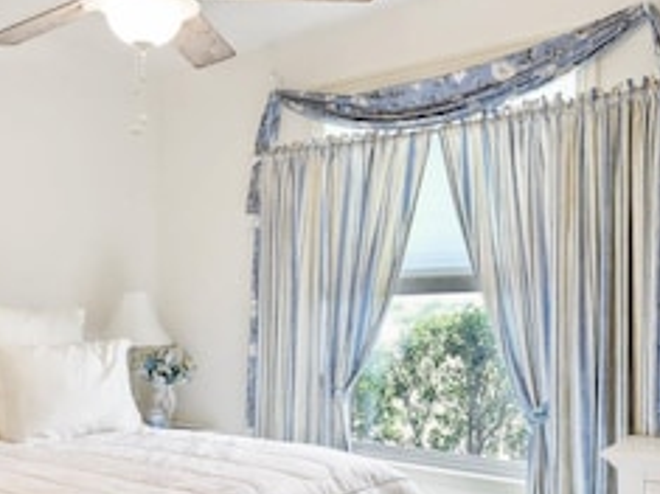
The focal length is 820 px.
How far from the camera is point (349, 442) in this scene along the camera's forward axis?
3.91 m

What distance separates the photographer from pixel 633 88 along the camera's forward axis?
3.35 metres

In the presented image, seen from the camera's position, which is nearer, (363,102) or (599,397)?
(599,397)

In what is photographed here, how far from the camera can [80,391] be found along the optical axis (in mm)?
3017

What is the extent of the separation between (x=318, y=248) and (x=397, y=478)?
161 cm

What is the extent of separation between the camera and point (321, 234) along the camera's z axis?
403cm

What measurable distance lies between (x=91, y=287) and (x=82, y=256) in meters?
0.18

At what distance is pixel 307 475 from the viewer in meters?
2.35

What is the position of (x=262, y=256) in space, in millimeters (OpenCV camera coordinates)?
(-367, 61, 4190)

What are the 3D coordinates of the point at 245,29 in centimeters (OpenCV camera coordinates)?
(-45, -107, 415)

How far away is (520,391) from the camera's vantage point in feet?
11.4

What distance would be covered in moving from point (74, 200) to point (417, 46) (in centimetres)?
188

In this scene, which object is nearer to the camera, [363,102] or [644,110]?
[644,110]

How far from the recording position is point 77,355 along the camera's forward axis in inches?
123

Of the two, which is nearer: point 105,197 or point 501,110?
point 501,110

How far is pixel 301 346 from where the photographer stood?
13.2 ft

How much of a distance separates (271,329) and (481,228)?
116 cm

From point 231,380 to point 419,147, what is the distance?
1.57 meters

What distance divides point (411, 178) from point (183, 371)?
1.46m

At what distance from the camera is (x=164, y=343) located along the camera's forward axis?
166 inches

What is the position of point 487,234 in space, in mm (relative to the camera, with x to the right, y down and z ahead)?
(631, -37, 3631)
